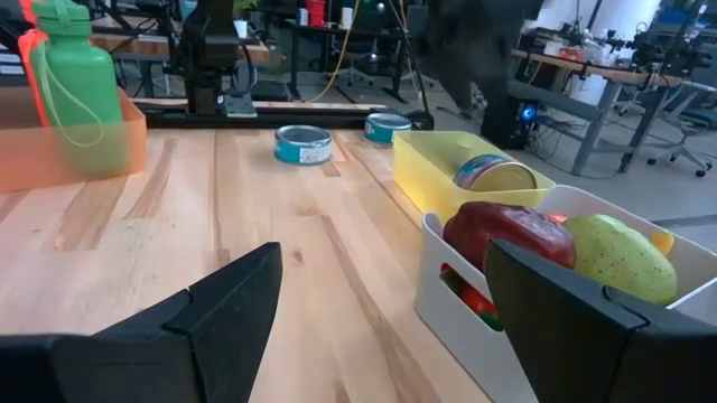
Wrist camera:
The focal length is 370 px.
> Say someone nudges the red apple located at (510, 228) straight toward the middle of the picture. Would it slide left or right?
left
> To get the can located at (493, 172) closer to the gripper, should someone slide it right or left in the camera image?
left
